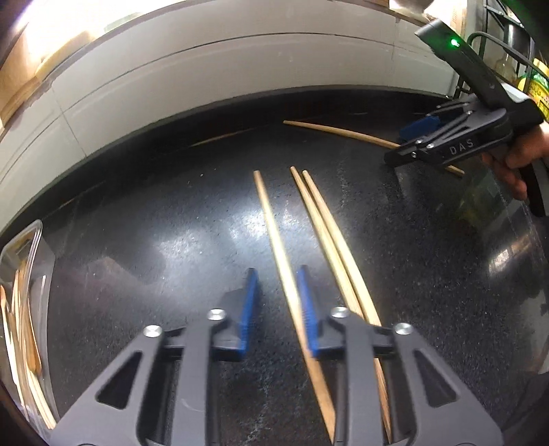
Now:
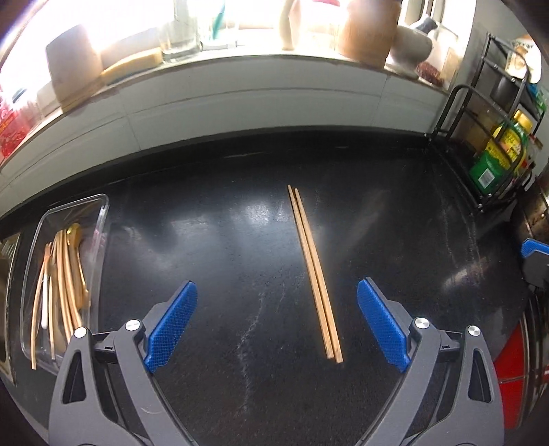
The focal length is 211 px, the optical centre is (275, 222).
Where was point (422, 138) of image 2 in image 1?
[445, 100]
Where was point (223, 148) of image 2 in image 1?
[188, 131]
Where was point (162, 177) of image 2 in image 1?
[111, 187]
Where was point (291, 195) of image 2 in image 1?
[299, 182]
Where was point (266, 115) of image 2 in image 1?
[245, 75]
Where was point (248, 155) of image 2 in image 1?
[227, 137]
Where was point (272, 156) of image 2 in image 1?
[263, 132]
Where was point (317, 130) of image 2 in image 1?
[322, 91]
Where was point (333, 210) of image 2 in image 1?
[374, 197]
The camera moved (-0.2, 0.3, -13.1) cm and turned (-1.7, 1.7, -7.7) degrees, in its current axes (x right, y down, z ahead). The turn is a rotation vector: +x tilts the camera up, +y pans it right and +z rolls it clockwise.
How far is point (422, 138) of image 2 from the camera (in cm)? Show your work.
Match in image 1: (445, 100)
Lens distortion: too large to triangulate
Depth by eye ≈ 40.4 cm
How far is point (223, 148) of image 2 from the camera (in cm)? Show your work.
Match in image 1: (188, 131)
Lens distortion: too large to triangulate
Depth by eye ≈ 33.9 cm
